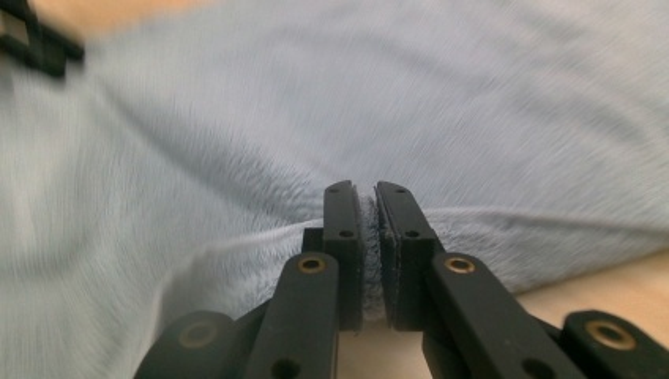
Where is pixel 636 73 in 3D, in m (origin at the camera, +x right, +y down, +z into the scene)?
(0.165, -0.064, 0.185)

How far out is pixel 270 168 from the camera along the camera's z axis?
17.7cm

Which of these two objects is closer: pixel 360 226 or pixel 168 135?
pixel 360 226

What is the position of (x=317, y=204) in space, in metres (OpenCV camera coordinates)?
(-0.007, 0.007, 0.163)

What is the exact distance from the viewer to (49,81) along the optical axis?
9.75 inches

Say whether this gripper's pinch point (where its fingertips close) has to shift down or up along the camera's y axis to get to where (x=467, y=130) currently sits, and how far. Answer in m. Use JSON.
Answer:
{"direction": "up", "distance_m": 0.040}

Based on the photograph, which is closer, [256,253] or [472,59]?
[256,253]

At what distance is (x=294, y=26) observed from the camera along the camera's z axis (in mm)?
255

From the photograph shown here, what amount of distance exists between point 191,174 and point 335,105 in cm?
9.3

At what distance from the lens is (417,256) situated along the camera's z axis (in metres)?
0.079

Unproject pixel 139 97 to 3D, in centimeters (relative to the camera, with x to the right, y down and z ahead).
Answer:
(-13.0, -6.3, 22.9)

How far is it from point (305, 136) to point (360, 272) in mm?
127

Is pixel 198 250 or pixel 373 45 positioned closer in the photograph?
pixel 198 250

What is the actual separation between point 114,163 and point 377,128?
0.157 meters

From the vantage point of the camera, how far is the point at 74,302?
16.4cm

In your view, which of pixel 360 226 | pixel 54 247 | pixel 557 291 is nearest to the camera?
pixel 360 226

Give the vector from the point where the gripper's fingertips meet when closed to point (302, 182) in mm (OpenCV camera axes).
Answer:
(-24, -12, 59)

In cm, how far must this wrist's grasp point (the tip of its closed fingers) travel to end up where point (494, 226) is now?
5.4

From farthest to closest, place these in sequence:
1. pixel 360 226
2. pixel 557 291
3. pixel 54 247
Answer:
1. pixel 54 247
2. pixel 557 291
3. pixel 360 226

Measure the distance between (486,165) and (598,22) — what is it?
5.10 inches

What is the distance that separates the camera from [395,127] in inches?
7.52

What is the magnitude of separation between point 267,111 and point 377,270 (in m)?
0.145

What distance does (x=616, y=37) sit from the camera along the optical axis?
20.0cm

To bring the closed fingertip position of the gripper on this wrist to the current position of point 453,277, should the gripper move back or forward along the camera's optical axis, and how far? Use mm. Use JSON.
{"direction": "back", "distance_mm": 45}

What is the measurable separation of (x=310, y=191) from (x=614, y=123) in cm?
15.7

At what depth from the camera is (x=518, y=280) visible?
0.123m

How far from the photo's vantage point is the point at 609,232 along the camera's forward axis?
13.2 cm
